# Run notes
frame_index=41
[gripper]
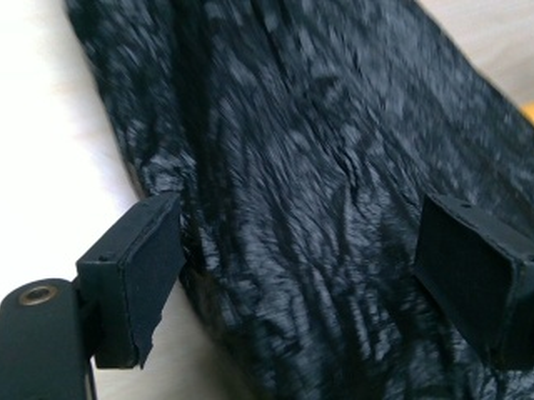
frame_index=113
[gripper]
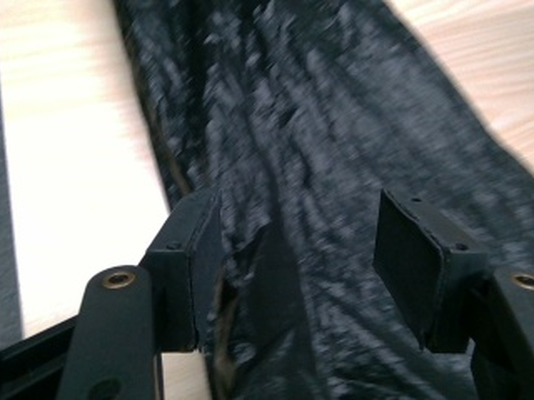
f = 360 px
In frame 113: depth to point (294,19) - 219 millimeters.
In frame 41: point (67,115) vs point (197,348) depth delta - 36 millimeters.
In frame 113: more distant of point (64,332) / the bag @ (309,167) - The bag @ (309,167).
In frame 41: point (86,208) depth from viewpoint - 146 millimeters.
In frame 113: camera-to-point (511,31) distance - 308 millimeters.
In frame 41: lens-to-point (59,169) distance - 150 millimeters.
